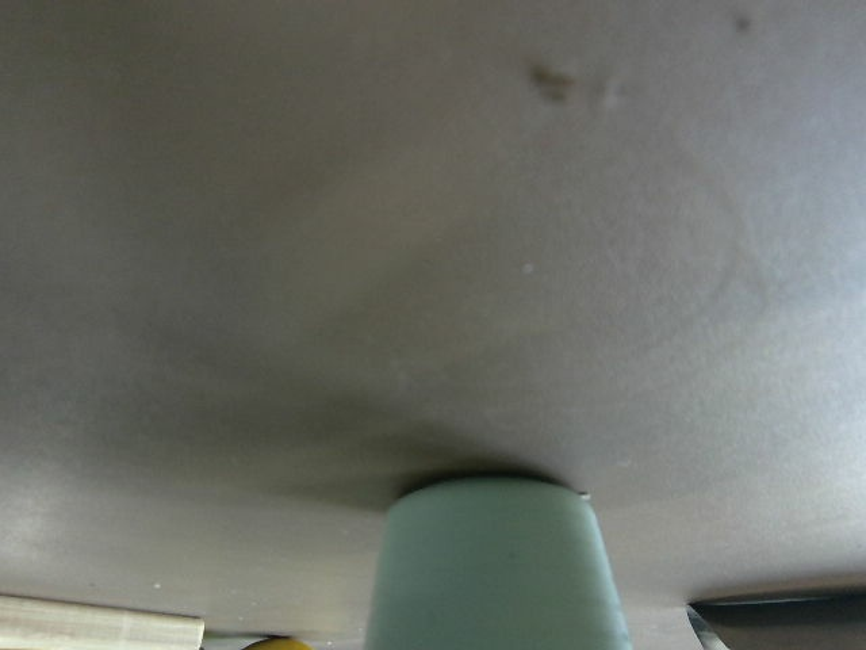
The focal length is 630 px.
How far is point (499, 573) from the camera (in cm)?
13.5
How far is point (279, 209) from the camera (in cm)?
7.4
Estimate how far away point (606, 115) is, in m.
0.06
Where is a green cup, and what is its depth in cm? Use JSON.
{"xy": [494, 569], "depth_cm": 13.6}
